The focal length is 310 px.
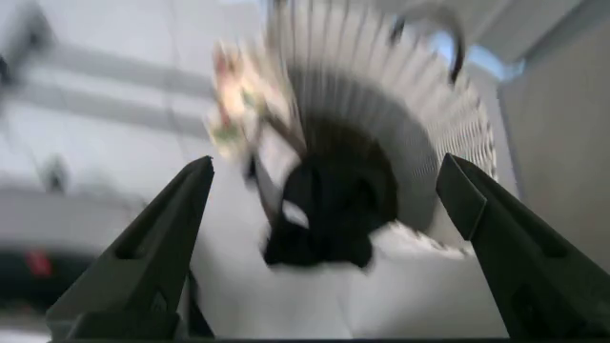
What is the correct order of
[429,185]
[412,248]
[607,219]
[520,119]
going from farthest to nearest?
[520,119], [607,219], [429,185], [412,248]

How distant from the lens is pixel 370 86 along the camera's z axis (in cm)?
67.0

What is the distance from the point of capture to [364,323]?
777 mm

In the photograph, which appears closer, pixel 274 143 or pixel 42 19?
pixel 274 143

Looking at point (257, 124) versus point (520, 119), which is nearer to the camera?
point (257, 124)

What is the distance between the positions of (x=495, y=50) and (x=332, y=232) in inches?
48.27

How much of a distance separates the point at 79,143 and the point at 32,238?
0.420 m

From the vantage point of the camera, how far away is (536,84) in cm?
109.1

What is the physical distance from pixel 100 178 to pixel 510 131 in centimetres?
135.5

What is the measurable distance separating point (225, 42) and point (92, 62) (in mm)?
414

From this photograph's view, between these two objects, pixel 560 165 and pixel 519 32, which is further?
pixel 519 32

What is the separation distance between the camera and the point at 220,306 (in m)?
0.740

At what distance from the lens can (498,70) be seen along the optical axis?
1270mm

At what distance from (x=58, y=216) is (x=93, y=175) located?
12.78 inches

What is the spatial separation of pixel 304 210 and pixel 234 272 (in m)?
0.478

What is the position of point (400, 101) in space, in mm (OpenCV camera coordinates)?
(207, -149, 652)

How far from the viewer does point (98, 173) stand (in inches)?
31.77

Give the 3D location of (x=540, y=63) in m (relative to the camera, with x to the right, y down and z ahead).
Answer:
(0.857, -0.391, 1.097)

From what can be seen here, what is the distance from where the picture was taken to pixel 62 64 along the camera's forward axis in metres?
0.917

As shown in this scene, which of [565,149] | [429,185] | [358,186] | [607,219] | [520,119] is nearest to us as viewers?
[358,186]

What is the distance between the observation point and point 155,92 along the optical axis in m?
0.938

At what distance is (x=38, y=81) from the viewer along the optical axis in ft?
2.886

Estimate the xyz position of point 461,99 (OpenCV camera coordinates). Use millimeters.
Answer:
(278, -127, 537)
